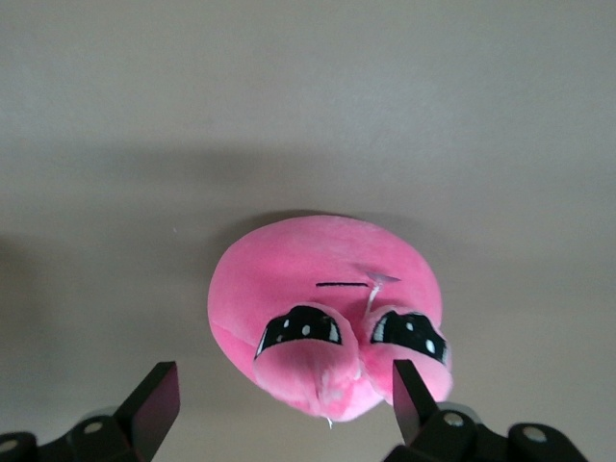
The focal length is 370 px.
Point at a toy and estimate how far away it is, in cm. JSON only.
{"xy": [320, 298], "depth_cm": 23.4}
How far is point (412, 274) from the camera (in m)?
0.261
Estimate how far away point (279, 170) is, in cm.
34.4
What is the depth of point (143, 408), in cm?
11.8
